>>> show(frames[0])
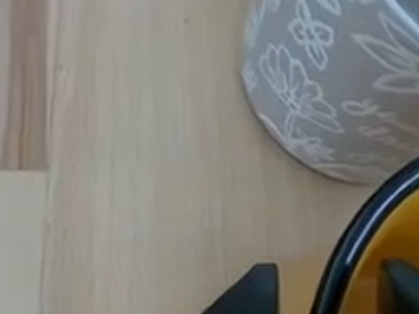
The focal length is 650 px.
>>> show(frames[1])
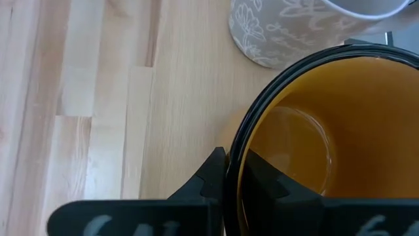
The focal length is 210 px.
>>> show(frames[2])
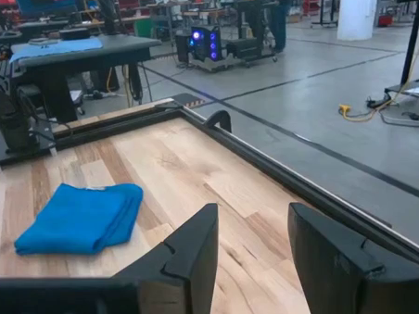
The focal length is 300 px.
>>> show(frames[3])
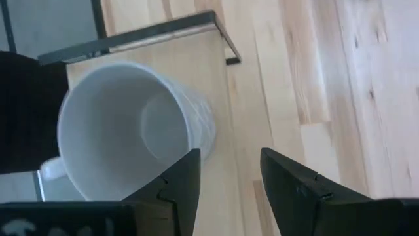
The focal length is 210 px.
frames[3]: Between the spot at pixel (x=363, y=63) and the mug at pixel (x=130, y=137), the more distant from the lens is the spot at pixel (x=363, y=63).
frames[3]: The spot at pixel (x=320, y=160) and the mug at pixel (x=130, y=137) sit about 27.9cm from each other.
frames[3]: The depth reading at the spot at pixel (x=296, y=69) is 32.9cm.
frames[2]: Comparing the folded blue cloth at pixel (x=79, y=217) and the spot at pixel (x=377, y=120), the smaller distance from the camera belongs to the folded blue cloth at pixel (x=79, y=217).
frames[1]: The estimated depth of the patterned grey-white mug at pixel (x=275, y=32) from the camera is 14.1cm.
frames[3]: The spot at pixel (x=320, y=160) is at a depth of 32.8cm.
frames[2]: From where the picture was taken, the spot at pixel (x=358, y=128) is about 273.1cm away.
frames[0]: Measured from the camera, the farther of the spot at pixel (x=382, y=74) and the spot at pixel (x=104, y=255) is the spot at pixel (x=104, y=255).
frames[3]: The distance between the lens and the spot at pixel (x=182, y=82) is 21.8cm.
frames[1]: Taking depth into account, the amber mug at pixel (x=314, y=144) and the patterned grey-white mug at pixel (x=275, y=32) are 7.8cm apart.
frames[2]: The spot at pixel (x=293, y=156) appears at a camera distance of 240.2cm.
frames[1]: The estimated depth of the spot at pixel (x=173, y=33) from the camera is 17.9cm.
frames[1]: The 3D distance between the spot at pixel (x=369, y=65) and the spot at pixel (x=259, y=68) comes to 10.9cm.
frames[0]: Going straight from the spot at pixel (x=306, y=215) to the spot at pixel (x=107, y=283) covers 6.9cm.
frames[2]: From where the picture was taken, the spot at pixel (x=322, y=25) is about 665.3cm away.
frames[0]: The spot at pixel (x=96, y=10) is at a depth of 21.8cm.
